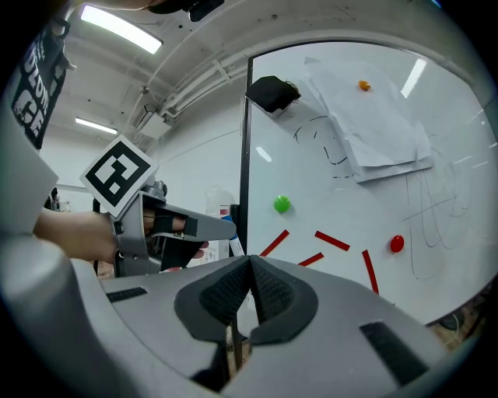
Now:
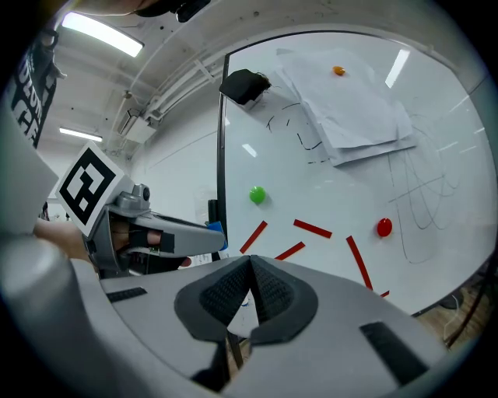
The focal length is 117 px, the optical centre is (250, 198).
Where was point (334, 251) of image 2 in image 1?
[350, 263]
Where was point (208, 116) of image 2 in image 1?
[223, 116]
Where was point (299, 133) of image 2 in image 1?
[326, 147]
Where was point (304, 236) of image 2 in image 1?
[324, 247]
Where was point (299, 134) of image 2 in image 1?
[325, 148]
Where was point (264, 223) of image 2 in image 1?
[285, 232]
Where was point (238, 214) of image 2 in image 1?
[260, 221]
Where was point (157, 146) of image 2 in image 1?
[172, 143]
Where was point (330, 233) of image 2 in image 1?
[348, 246]
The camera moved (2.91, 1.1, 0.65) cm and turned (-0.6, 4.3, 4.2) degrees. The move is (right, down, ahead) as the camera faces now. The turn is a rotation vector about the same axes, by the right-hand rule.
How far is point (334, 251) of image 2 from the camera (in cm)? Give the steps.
Same point in image 1: (350, 263)
Lens distortion: too large to triangulate
Estimated depth: about 15.5 cm
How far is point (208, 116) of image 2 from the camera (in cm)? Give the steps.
Same point in image 1: (223, 116)
Lens distortion: too large to triangulate
Estimated depth: about 155.7 cm
